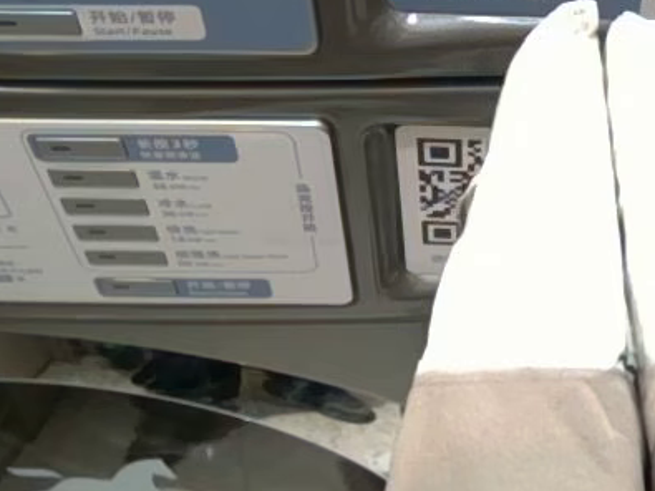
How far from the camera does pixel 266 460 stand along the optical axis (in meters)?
0.592

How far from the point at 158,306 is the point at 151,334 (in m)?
0.022

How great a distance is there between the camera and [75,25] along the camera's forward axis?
30.5cm

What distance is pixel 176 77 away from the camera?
318 millimetres

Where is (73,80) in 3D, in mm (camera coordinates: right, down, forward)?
(-72, -49, 328)

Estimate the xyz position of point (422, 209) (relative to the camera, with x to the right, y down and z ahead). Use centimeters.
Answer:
(3.2, -1.3, 37.1)

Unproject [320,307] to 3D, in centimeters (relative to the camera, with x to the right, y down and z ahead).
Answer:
(-0.1, 2.2, 42.0)

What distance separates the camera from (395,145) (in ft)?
1.120

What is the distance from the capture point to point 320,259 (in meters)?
0.392

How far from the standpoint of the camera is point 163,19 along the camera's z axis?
29.9cm

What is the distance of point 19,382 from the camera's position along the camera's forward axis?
55.3cm

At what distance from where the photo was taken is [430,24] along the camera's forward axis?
0.298 meters

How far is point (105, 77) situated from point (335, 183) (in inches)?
3.09

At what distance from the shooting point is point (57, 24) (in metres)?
0.305
